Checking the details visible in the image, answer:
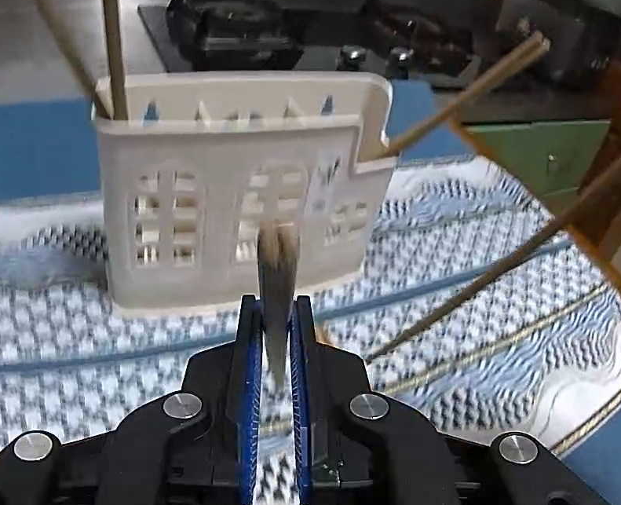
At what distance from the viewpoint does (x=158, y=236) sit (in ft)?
0.888

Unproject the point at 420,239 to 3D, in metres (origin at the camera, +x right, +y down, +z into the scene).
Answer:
(0.100, -0.010, 0.433)

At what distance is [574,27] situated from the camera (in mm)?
898

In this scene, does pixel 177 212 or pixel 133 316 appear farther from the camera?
pixel 133 316

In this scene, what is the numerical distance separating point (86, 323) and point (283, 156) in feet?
0.554

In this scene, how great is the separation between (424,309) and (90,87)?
28.4 cm

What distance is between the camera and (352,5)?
1.090 metres

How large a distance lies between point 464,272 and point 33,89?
1.859 feet

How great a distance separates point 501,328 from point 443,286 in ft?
0.200

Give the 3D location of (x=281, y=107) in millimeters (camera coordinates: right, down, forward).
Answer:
(-19, -96, 311)

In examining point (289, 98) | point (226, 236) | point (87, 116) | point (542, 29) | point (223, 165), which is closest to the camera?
point (223, 165)

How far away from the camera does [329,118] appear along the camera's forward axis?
25.8cm

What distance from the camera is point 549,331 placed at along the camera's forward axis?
0.377 meters

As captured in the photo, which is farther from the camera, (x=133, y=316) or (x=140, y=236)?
(x=133, y=316)

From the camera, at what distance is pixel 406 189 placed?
489mm

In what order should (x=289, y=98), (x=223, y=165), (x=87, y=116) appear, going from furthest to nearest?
(x=87, y=116)
(x=289, y=98)
(x=223, y=165)

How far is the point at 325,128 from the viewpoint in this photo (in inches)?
10.08

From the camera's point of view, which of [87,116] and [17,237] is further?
[87,116]

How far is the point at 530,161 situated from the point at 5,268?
1.003 m

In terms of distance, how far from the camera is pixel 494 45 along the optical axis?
111.3cm

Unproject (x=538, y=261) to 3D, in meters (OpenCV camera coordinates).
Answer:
(0.227, 0.014, 0.446)

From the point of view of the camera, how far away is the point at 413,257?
0.410 m
